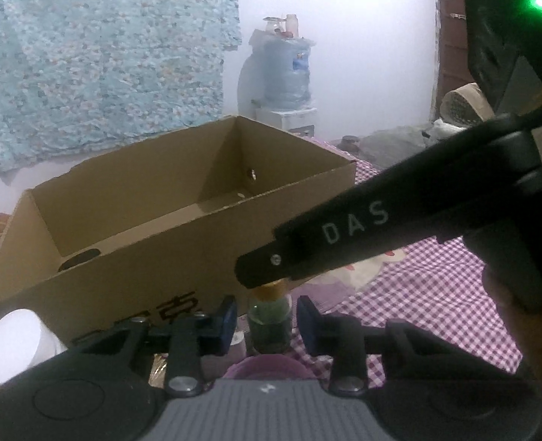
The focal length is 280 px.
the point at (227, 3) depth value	1186 millimetres
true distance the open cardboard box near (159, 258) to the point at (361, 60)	2145 millimetres
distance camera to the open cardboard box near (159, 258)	182 millimetres
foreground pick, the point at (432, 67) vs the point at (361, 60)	The point at (361, 60)
